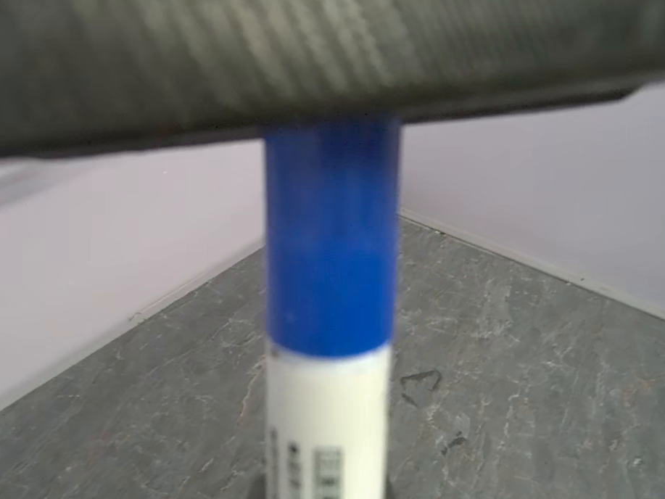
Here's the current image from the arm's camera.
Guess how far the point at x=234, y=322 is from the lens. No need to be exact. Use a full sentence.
The point at x=234, y=322 appears at a camera distance of 560 mm.
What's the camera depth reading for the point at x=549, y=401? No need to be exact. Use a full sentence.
Seen from the camera, the point at x=549, y=401 lies at a depth of 462 mm.
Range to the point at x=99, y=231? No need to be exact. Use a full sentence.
Looking through the camera, the point at x=99, y=231 is about 530 mm away.
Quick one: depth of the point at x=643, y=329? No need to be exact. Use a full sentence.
The z-distance from the camera to the point at x=643, y=329 is 533 mm.
